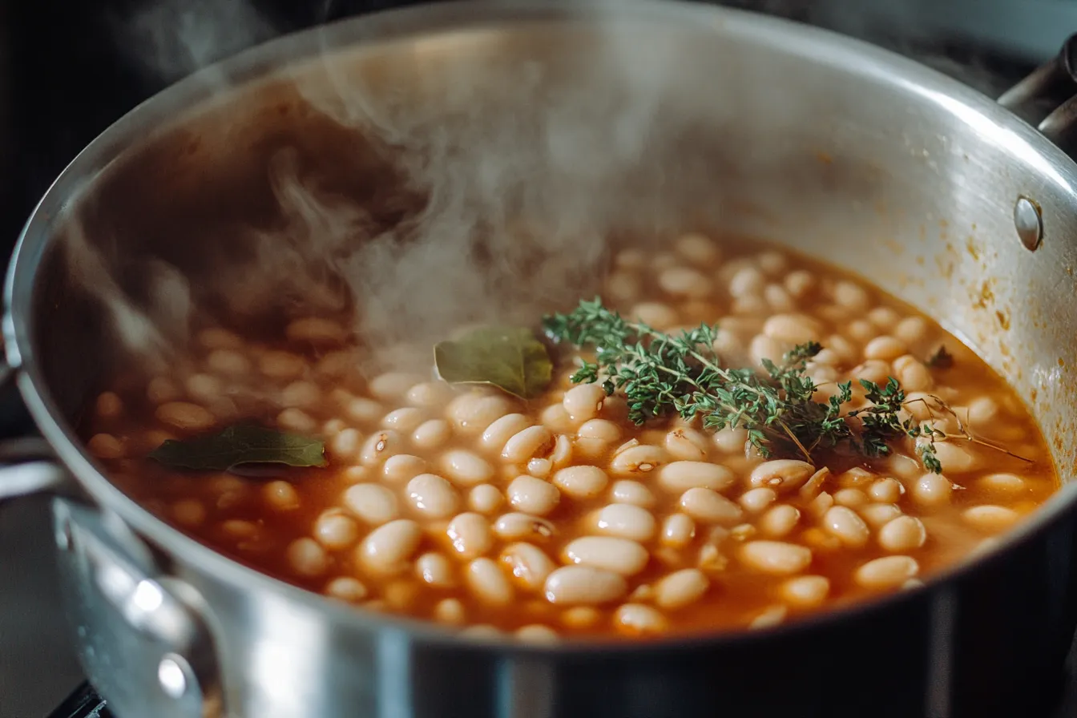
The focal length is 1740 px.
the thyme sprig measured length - 4 inches
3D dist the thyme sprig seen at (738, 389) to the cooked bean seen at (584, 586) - 3 inches
